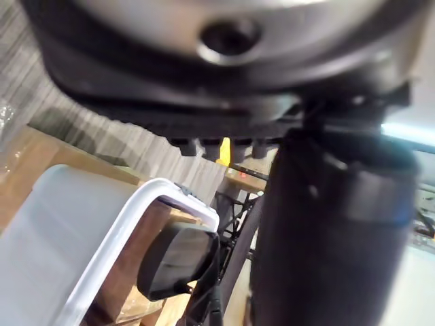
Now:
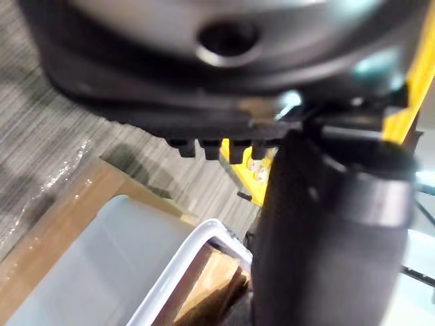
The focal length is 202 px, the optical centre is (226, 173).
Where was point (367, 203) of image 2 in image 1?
moved
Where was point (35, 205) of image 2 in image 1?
out of view
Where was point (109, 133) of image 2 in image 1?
[32, 96]
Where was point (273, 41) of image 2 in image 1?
moved
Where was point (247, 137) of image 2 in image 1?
on the gripper
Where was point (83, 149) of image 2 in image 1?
[3, 116]
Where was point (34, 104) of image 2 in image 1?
out of view
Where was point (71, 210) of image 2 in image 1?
[5, 187]
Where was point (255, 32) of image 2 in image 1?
on the gripper
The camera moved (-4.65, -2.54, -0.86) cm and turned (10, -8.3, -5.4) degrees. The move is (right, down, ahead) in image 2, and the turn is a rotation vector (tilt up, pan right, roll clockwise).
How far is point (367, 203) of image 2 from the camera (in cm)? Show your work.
Same point in image 1: it moved, so can't triangulate
Depth ≈ 4.4 cm
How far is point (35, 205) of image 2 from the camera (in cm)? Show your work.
Same point in image 1: out of view, so can't triangulate
Depth ≈ 57.5 cm
